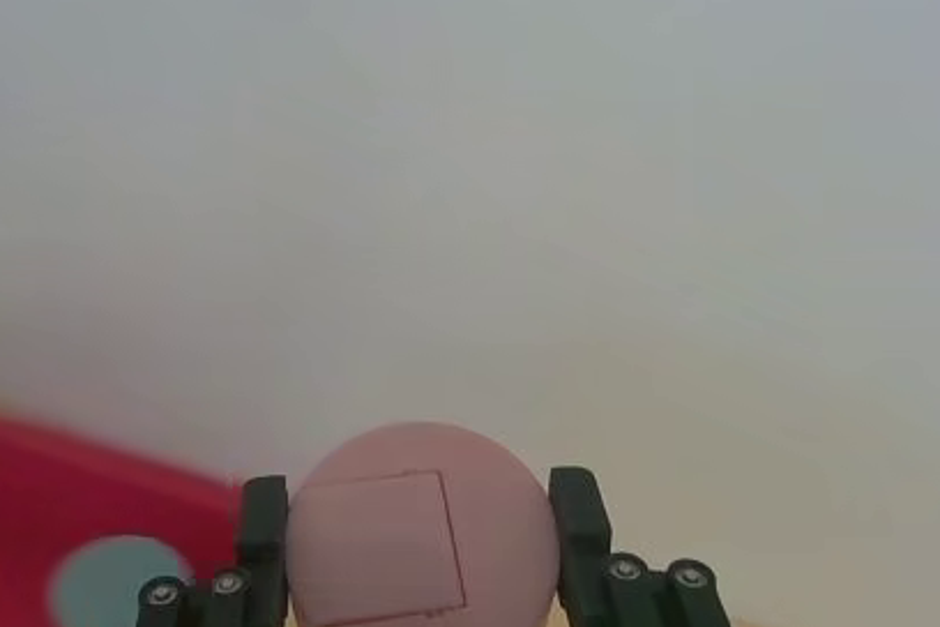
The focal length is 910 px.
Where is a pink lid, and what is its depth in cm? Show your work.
Location: (422, 547)
Opposite edges: (289, 558), (556, 558)
Size in the image = 556 - 289 = 267 px
Actual size ≈ 4.7 cm
Depth = focal length × actual size / size in the image = 910 × 4.7 / 267 = 16.0 cm
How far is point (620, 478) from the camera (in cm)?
33.6
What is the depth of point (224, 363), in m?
0.387
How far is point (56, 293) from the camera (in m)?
0.401
